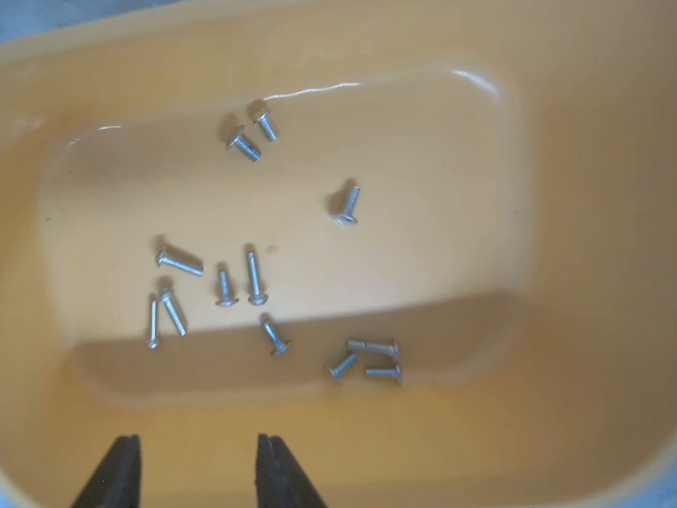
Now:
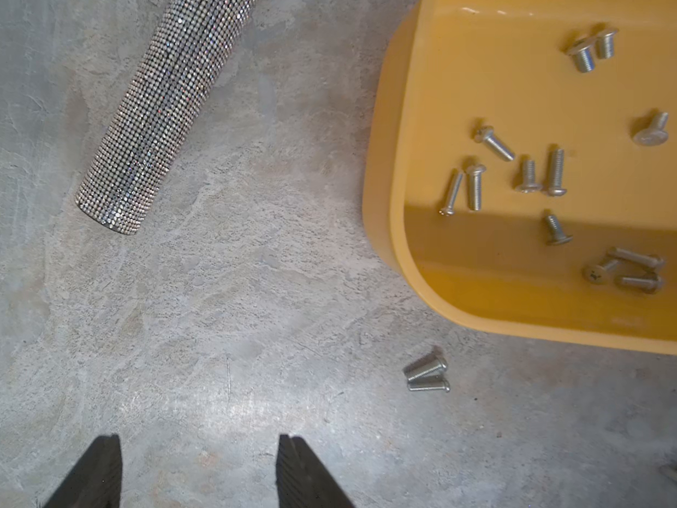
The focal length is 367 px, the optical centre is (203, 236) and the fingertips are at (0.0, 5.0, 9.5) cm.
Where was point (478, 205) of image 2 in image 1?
[183, 329]
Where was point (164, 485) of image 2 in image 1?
out of view
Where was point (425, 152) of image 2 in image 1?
[112, 285]
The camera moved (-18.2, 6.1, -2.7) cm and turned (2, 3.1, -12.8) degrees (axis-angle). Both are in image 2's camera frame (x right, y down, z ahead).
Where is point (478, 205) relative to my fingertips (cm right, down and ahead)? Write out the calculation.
Same point in image 1: (183, 329)
Lens distortion: small
With the camera's turn undone = (183, 329) rotated by (-2, -3.1, 12.8) degrees = (141, 334)
Shift in x = 141 - 478 = -337 px
Pixels from centre = 141 - 203 = -62 px
Depth = (focal length · move right - pixels from centre · move ahead) / shift = (367 · (-18.2) - (-62) · (-2.7)) / (-337) = (-6679.4 - 167.4) / (-337) = -6846.8 / (-337) = 20.3 cm
Right of the camera = (x - centre x) · depth / focal length = (478 - 203) · 20.3 / 367 = 15.2 cm
Down from the camera = (y - centre y) · depth / focal length = (205 - 236) · 20.3 / 367 = -1.7 cm
Offset = (right, down, depth) - fingertips = (15.2, -1.7, 20.3) - (0.0, 5.0, 9.5) = (15.2, -6.7, 10.8) cm
Between the fingers? no
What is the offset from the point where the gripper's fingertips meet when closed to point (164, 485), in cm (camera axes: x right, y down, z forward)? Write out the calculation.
Same point in image 1: out of view, so can't triangulate
Depth by eye ≈ 24.0 cm
Right of the camera ≈ -2.5 cm
Down from the camera ≈ 15.2 cm
Offset = (right, down, depth) - fingertips = (-2.5, 15.2, 24.0) - (0.0, 5.0, 9.5) = (-2.5, 10.2, 14.5) cm
Between the fingers? no
